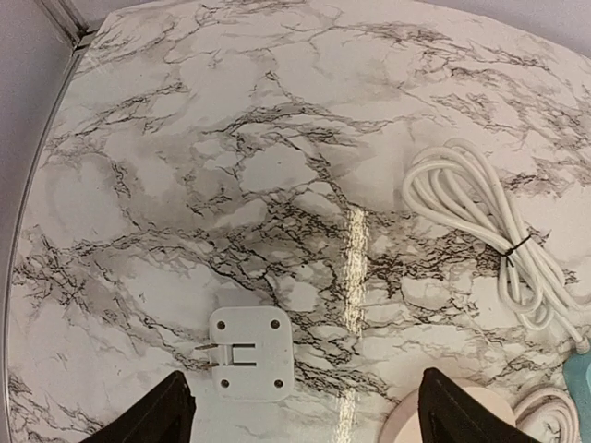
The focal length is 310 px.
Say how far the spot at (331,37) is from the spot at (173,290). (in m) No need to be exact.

0.27 m

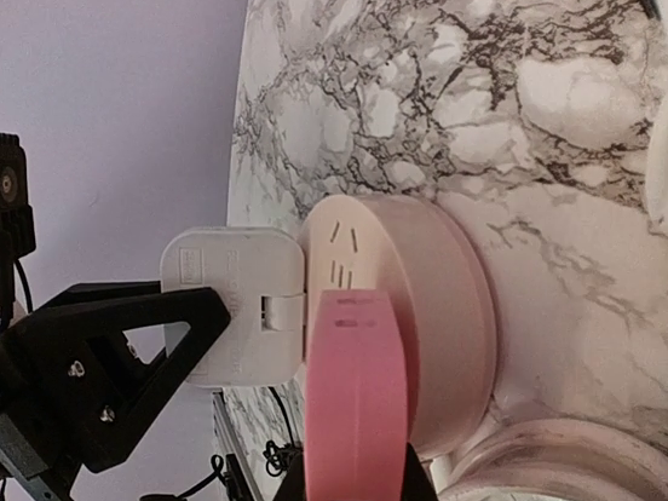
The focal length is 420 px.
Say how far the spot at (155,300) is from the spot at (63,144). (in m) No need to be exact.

0.40 m

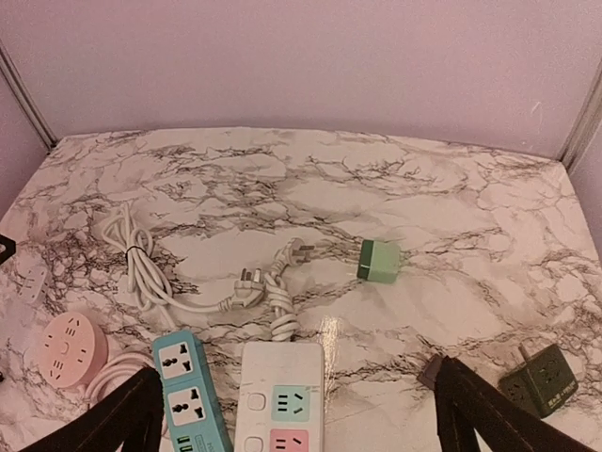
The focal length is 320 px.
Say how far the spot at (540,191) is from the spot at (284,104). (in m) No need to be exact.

0.45 m

